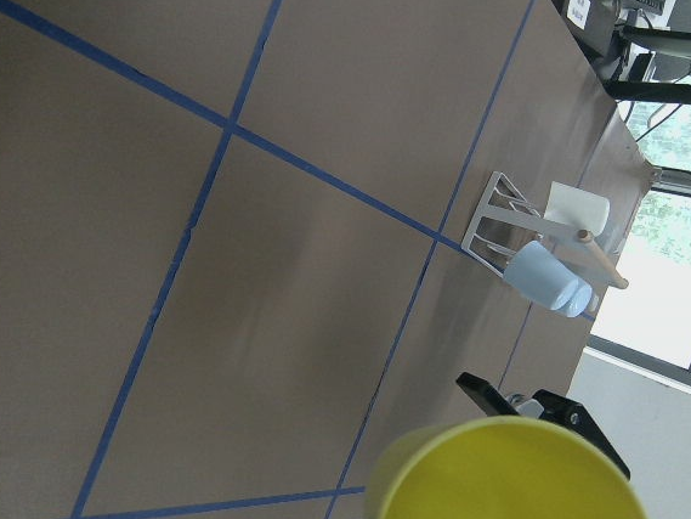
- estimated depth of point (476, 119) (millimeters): 804
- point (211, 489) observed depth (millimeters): 637
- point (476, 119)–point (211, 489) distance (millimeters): 592
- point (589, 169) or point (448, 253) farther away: point (589, 169)
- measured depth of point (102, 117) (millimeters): 436
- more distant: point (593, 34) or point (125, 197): point (593, 34)
